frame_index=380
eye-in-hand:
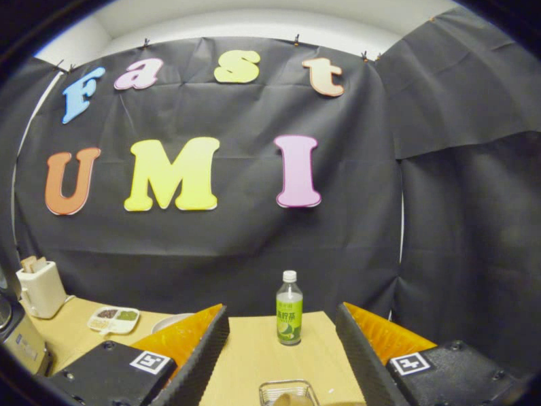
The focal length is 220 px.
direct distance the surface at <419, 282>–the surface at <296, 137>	807 mm
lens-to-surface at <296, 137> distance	788 mm
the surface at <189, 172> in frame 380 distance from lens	737 mm
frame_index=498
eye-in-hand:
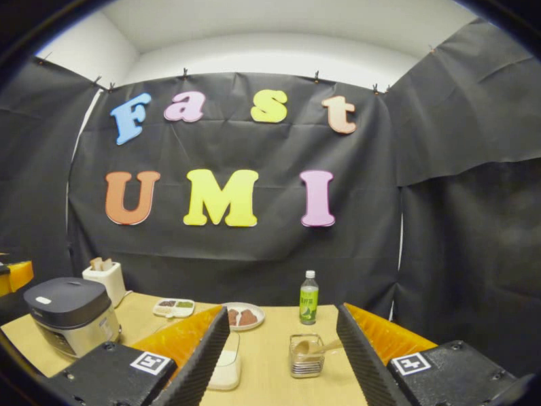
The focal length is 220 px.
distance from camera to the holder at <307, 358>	351 mm
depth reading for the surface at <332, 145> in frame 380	803 mm
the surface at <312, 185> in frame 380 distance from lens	783 mm
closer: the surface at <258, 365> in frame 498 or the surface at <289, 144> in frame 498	The surface at <258, 365> in frame 498
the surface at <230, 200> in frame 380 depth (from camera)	748 mm
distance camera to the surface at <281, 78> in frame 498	1094 mm
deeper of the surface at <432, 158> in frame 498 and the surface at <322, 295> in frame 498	The surface at <322, 295> in frame 498
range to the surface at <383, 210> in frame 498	1016 mm
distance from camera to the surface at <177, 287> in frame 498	905 mm
